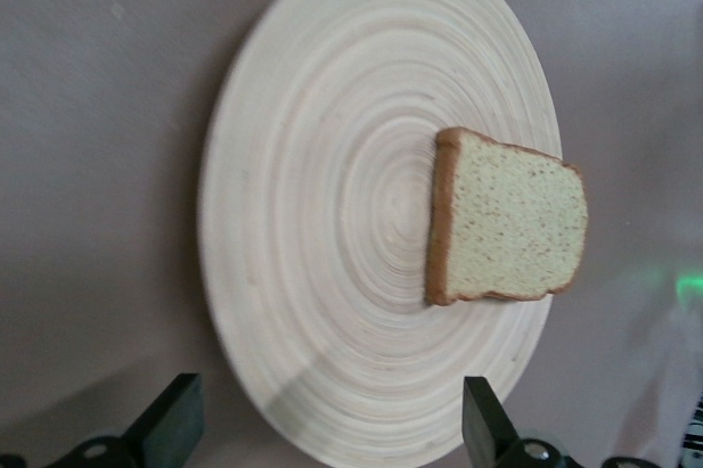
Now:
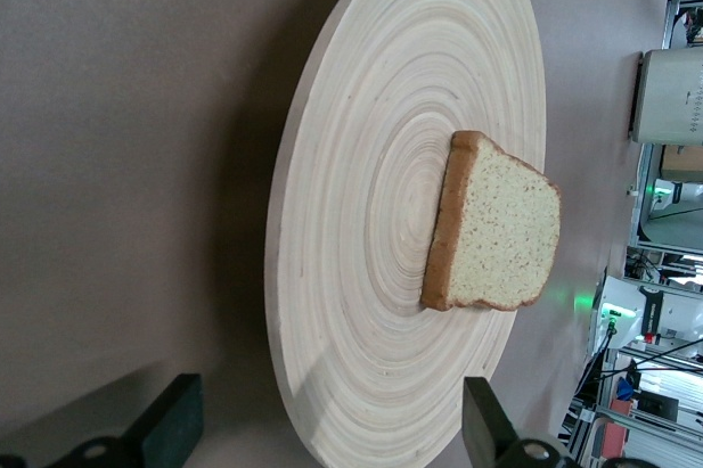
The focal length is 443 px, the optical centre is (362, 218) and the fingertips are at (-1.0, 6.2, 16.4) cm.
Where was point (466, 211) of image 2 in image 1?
[457, 206]
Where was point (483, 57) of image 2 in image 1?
[455, 54]
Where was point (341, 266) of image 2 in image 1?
[312, 272]
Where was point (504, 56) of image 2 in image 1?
[481, 47]
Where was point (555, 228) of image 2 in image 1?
[581, 209]
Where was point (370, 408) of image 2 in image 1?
[367, 401]
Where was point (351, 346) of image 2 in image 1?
[336, 345]
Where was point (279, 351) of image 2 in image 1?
[233, 353]
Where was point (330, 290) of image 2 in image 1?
[300, 295]
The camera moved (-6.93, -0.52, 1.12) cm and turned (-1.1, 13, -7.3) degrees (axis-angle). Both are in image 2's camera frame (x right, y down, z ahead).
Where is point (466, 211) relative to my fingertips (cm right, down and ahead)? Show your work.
Same point in image 1: (457, 206)
Lens distortion: small
Without the rotation = (457, 206) rotated by (1.1, -13, 7.3) degrees = (357, 203)
Parallax in x = 357 - 466 = -109 px
Pixels from centre = 357 - 362 = -5 px
Depth = (focal length * move right - pixels from centre * move ahead) / parallax = (443 * (-6.93) - (-5) * 1.12) / (-109) = (-3069.99 - (-5.6)) / (-109) = -3064.39 / (-109) = 28.1 cm
Right of the camera = (x - centre x) * depth / focal length = (466 - 362) * 28.1 / 443 = 6.6 cm
Down from the camera = (y - centre y) * depth / focal length = (211 - 218) * 28.1 / 443 = -0.4 cm
From the fingertips = (right, down, depth) - fingertips = (6.6, -0.4, 28.1) - (-1.0, 6.2, 16.4) = (7.6, -6.6, 11.7) cm
If I closed now, would that point be between the fingertips? no
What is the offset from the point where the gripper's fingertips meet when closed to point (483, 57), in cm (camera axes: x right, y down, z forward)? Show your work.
Same point in image 1: (455, 54)
Lens distortion: small
Without the rotation = (455, 54) rotated by (1.1, -13, 7.3) degrees = (374, 55)
Parallax in x = 374 - 483 = -109 px
Pixels from centre = 374 - 362 = 12 px
Depth = (focal length * move right - pixels from centre * move ahead) / parallax = (443 * (-6.93) - 12 * 1.12) / (-109) = (-3069.99 - 13.44) / (-109) = -3083.43 / (-109) = 28.3 cm
Right of the camera = (x - centre x) * depth / focal length = (483 - 362) * 28.3 / 443 = 7.7 cm
Down from the camera = (y - centre y) * depth / focal length = (57 - 218) * 28.3 / 443 = -10.3 cm
From the fingertips = (right, down, depth) - fingertips = (7.7, -10.3, 28.3) - (-1.0, 6.2, 16.4) = (8.7, -16.5, 11.9) cm
If I closed now, would that point be between the fingertips? no
